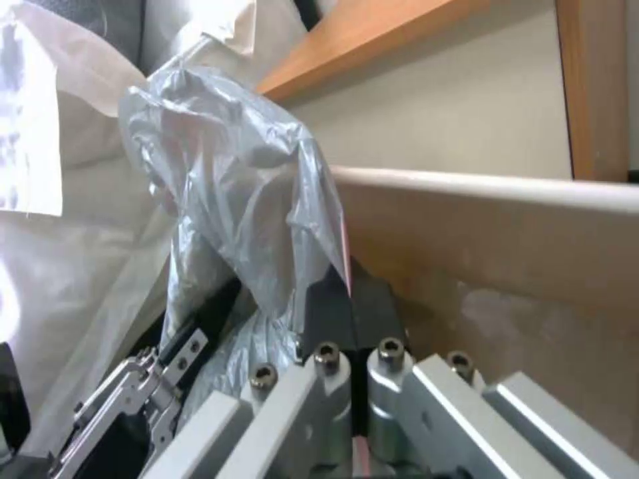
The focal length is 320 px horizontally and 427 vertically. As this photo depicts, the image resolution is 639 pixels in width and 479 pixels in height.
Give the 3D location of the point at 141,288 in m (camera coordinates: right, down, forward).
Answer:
(-0.217, 0.044, 0.390)

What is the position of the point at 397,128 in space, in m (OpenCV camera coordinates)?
(0.097, -0.105, 0.400)

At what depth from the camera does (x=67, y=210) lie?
34.7 cm

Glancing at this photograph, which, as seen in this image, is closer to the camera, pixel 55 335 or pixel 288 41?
pixel 55 335

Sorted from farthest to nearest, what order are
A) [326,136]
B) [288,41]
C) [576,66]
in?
[288,41], [326,136], [576,66]

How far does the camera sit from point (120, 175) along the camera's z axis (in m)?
0.368

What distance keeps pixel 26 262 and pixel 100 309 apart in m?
0.076

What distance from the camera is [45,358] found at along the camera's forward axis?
12.84 inches

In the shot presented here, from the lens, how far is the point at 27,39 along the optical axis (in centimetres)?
29.1

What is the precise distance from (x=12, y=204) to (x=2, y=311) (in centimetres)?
8.1

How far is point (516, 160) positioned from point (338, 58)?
8.25 inches

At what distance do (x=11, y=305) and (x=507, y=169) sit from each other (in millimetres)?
527

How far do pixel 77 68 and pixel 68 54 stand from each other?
0.011m

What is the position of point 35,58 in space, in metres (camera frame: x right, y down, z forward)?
(-0.265, -0.128, 0.297)

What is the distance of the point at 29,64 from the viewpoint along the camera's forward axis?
0.300 meters

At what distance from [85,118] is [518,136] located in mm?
439

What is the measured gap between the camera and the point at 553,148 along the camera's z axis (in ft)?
1.007

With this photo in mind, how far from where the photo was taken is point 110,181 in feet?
1.189

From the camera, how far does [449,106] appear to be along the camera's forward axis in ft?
1.124

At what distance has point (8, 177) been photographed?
312 mm

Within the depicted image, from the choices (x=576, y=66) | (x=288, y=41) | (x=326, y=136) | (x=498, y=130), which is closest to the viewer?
(x=576, y=66)

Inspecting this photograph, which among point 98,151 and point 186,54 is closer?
point 98,151

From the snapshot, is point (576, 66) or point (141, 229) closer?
point (576, 66)
